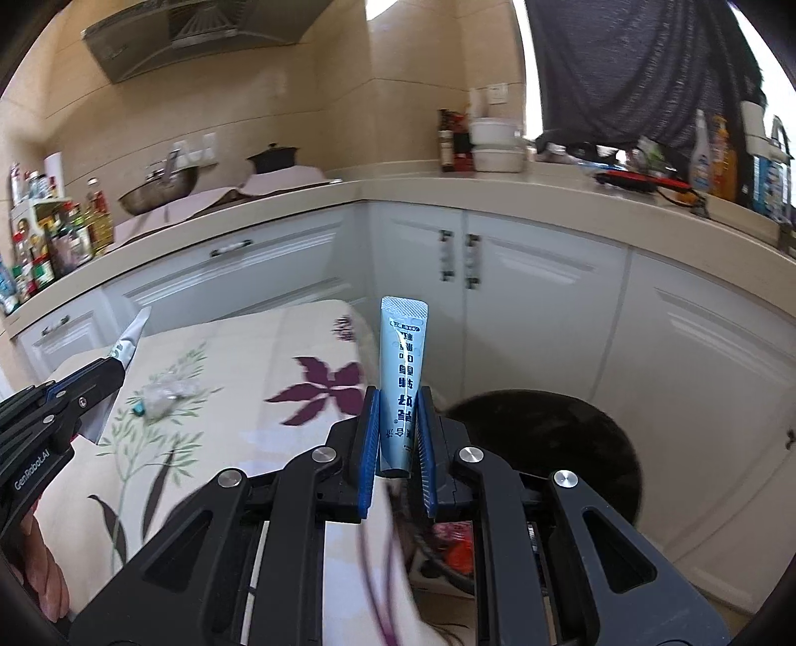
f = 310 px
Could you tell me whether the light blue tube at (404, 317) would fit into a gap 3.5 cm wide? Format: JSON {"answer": true}
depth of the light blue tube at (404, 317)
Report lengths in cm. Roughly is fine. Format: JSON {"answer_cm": 15}
